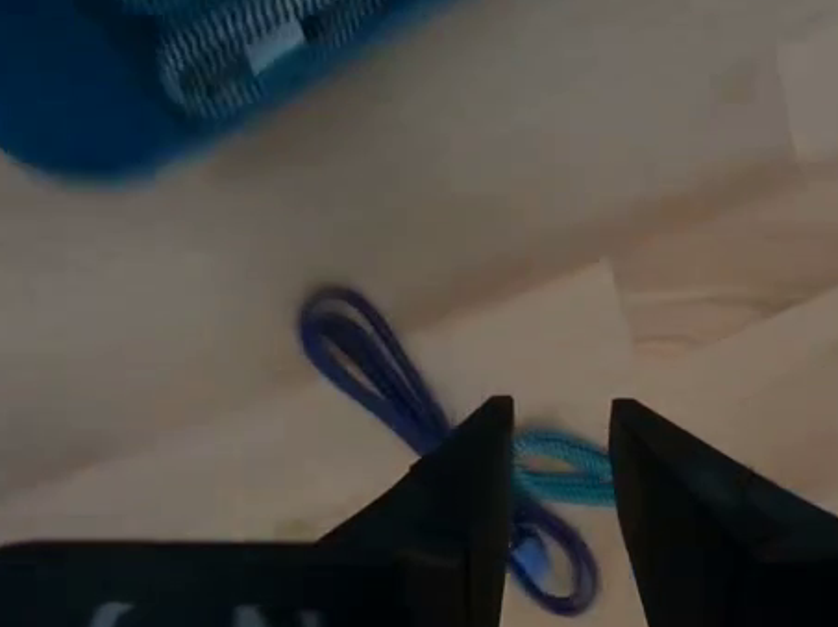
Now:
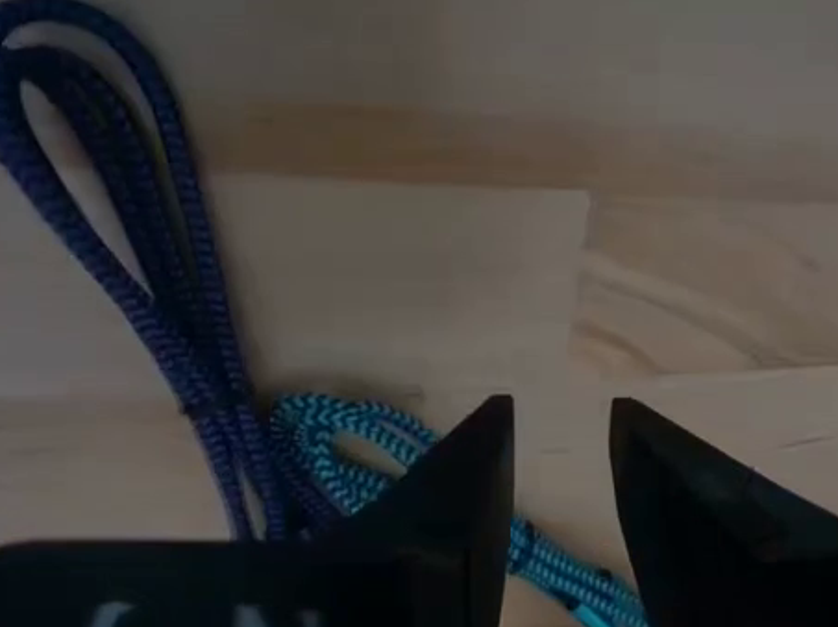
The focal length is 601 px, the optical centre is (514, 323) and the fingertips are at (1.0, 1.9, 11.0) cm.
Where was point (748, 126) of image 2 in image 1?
[681, 178]
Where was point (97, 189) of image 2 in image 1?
[360, 371]
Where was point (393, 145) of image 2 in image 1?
[488, 283]
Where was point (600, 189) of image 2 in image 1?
[611, 256]
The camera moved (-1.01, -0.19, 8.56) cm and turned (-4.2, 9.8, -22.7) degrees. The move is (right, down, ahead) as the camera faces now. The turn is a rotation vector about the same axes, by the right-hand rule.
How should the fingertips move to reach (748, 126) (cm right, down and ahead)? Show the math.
Same point in image 1: (681, 178)
Lens distortion: small
With the camera's turn undone = (681, 178) rotated by (4.2, -9.8, 22.7) degrees = (629, 193)
Shift in x = 629 − 748 = -119 px
Pixels from centre = 629 − 514 = 115 px
Depth = (focal length × move right − pixels from centre × move ahead) / shift = (601 × (-1.01) − 115 × 8.56) / (-119) = (-607.01 − 984.4) / (-119) = -1591.41 / (-119) = 13.4 cm
Right of the camera = (x − centre x) × depth / focal length = (748 − 514) × 13.4 / 601 = 5.2 cm
Down from the camera = (y − centre y) × depth / focal length = (126 − 323) × 13.4 / 601 = -4.4 cm
From the fingertips = (right, down, depth) − fingertips = (5.2, -4.4, 13.4) − (1.0, 1.9, 11.0) = (4.2, -6.3, 2.4) cm
If I closed now, would that point be between the fingertips? no
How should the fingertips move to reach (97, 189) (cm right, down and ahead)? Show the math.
Same point in image 1: (360, 371)
Lens distortion: small
With the camera's turn undone = (360, 371) rotated by (4.2, -9.8, 22.7) degrees = (248, 241)
Shift in x = 248 − 97 = 151 px
Pixels from centre = 248 − 514 = -266 px
Depth = (focal length × move right − pixels from centre × move ahead) / shift = (601 × (-1.01) − (-266) × 8.56) / 151 = (-607.01 − (-2276.96)) / 151 = 1669.95 / 151 = 11.1 cm
Right of the camera = (x − centre x) × depth / focal length = (97 − 514) × 11.1 / 601 = -7.7 cm
Down from the camera = (y − centre y) × depth / focal length = (189 − 323) × 11.1 / 601 = -2.5 cm
From the fingertips = (right, down, depth) − fingertips = (-7.7, -2.5, 11.1) − (1.0, 1.9, 11.0) = (-8.7, -4.4, 0.1) cm
If I closed now, would that point be between the fingertips? no
